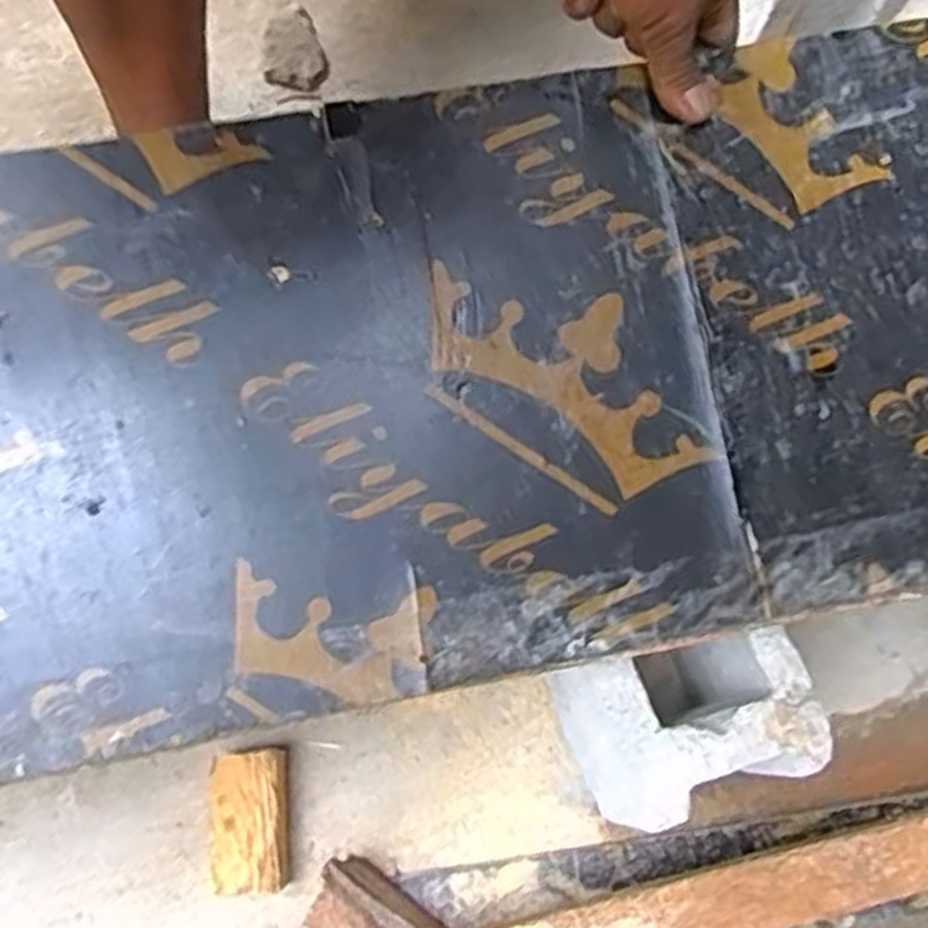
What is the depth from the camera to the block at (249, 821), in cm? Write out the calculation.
Edge pixels: (247, 750), (249, 895)
Actual span parallel to the image plane ≈ 10.0 cm
Span in pixels = √((249 − 247)² + (895 − 750)²) = 145 px
Focal length ≈ 950 px
Distance = focal length × actual span / span in pixels = 950 × 10.0 / 145 = 65.5 cm
